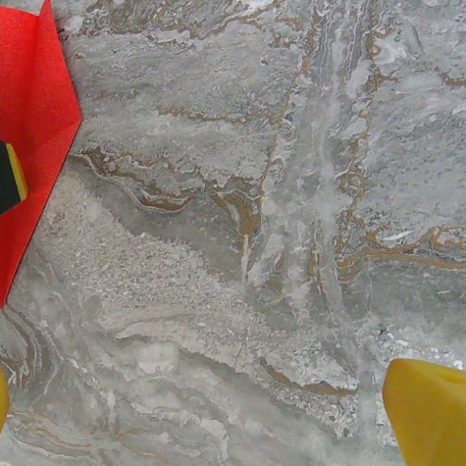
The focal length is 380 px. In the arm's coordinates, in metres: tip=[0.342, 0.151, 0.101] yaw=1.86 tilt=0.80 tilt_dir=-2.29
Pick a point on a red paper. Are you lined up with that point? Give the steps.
Red paper: pixel (2, 73)
Spot straight below the gripper: (288, 352)
Error right in the picture ≈ -0.174 m
Error up in the picture ≈ 0.179 m
Picture right, in the arm's axes = (cos(yaw), sin(yaw)) = (cos(1.86), sin(1.86)) = (-0.285, 0.958)
Picture up, in the arm's axes = (-sin(yaw), cos(yaw)) = (-0.958, -0.285)
Move = error right * picture right + error up * picture up = -0.174 * (-0.285, 0.958) + 0.179 * (-0.958, -0.285) = (-0.122, -0.218) m
Target = tip + move = (0.342, 0.151) + (-0.122, -0.218) = (0.220, -0.067) m
Distance to move = sqrt((-0.122)^2 + (-0.218)^2) = 0.250 m
Lined up (within 0.02 m)? 0.250 >= 0.02, so no
